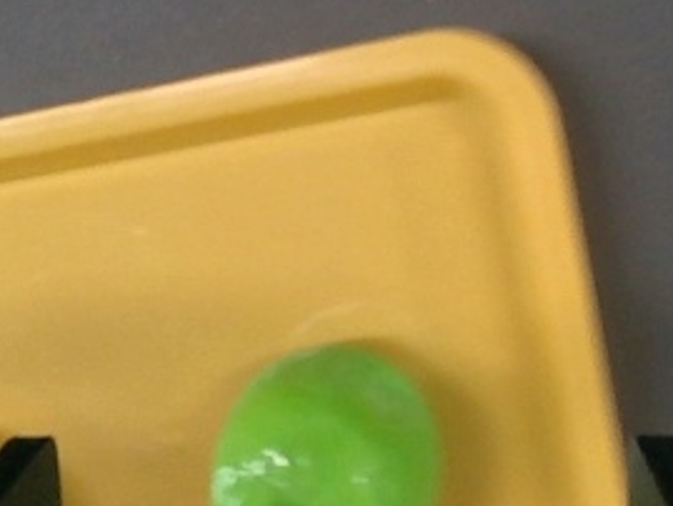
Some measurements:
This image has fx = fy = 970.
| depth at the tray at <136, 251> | 35.9 cm. |
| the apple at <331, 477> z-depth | 28.8 cm. |
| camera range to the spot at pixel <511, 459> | 34.6 cm. |
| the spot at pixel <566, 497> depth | 33.7 cm. |
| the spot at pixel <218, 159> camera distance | 34.5 cm. |
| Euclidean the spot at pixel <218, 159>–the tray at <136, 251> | 4.7 cm. |
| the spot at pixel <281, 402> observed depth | 29.8 cm. |
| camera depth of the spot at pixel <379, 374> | 32.1 cm. |
